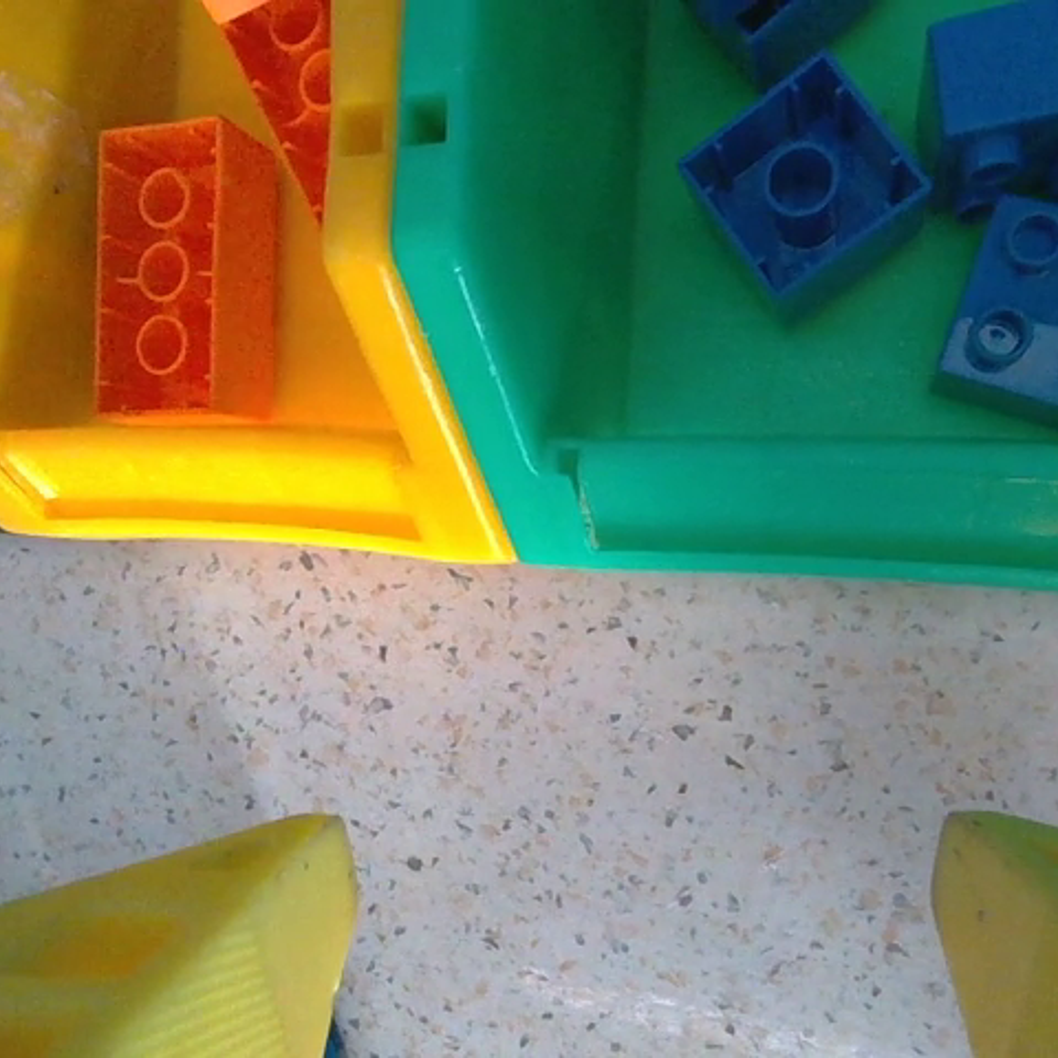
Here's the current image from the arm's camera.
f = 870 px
Operator: If a scanner read this picture from top to bottom, which of the orange lego at (188,197) or the small blue lego at (770,38) would get scanned last?
A. the orange lego
B. the small blue lego
Robot: A. the orange lego
Operator: In an unmirrored copy of the camera image, which side of the orange lego at (188,197) would the small blue lego at (770,38) appear on: left or right?
A. right
B. left
Robot: A. right
Operator: Which is horizontally closer to the left edge of the image, the blue brick at (810,186) or the orange lego at (188,197)?
A. the blue brick
B. the orange lego
Robot: B. the orange lego
Operator: Is the claim 'the blue brick at (810,186) is not on the right side of the photo' correct?
A. no
B. yes
Robot: A. no
Operator: In a top-to-bottom list of what's in the photo, would the orange lego at (188,197) be placed after the small blue lego at (770,38)?
A. yes
B. no
Robot: A. yes
